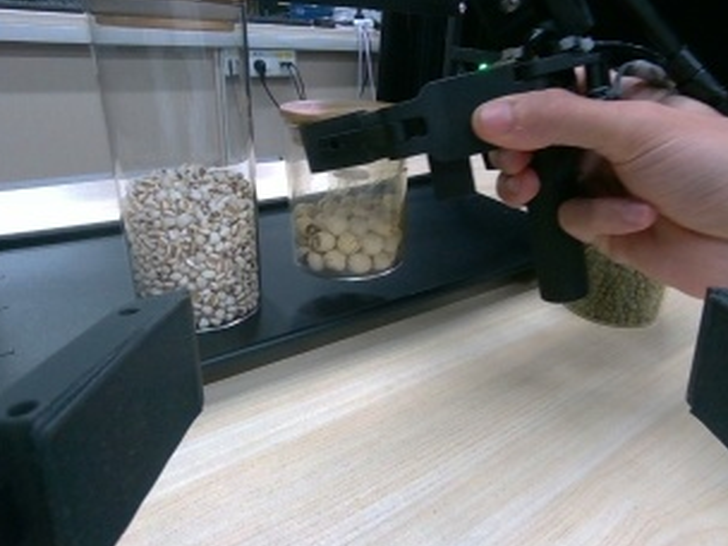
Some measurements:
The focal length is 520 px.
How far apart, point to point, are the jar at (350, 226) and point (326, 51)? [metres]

1.818m

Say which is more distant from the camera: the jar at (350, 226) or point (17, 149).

point (17, 149)

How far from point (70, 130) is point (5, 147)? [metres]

0.181m

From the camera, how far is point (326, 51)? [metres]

1.923m

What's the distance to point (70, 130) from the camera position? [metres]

1.704m

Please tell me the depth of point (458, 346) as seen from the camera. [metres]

0.272m

